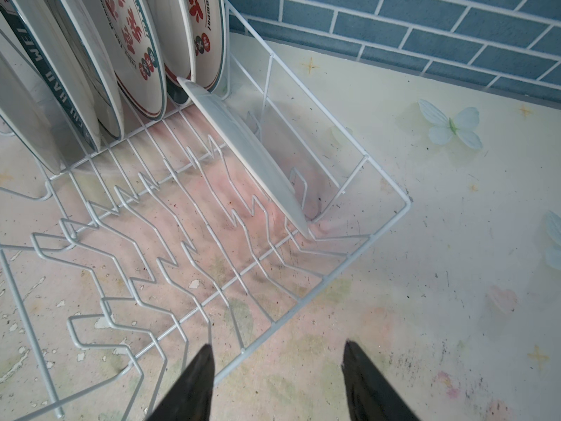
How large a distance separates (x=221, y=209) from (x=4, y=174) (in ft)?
0.943

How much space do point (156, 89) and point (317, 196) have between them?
0.237 m

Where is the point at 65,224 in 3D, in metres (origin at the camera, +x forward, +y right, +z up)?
(0.292, -0.270, -0.016)

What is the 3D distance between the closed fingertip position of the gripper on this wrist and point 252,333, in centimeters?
19.3

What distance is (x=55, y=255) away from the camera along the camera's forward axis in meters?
0.278

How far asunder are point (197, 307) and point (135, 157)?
0.693 ft

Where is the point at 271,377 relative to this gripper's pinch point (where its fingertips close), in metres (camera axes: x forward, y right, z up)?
(0.160, -0.007, -0.117)

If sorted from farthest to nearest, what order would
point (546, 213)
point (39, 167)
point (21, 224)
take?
point (546, 213) > point (39, 167) > point (21, 224)

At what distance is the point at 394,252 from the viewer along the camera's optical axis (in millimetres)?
315

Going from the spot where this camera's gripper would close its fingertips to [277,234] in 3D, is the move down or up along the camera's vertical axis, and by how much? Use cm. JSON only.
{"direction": "up", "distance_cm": 2.4}

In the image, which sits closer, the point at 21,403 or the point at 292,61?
the point at 21,403

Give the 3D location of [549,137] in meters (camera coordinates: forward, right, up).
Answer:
(0.411, 0.452, 0.115)

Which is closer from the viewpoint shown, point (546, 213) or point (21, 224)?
point (21, 224)

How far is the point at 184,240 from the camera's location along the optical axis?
296 millimetres

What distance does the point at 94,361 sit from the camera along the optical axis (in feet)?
0.801

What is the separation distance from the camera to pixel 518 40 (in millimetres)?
393

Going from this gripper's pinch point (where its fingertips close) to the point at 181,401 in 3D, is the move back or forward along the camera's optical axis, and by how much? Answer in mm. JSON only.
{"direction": "back", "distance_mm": 28}

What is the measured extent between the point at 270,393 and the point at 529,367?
31.2 centimetres

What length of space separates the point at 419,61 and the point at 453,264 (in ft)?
1.147

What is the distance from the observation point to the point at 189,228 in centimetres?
30.1

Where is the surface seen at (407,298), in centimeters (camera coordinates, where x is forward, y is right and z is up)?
(29.5, 15.9, -10.4)

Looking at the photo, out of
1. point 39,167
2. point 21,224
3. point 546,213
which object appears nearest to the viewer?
point 21,224

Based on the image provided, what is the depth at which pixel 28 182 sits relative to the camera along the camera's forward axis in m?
0.306

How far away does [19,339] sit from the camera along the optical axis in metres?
0.246

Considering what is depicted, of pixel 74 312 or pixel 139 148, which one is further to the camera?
pixel 139 148

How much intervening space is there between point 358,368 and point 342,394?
0.230 metres

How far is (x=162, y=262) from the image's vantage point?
28.5cm
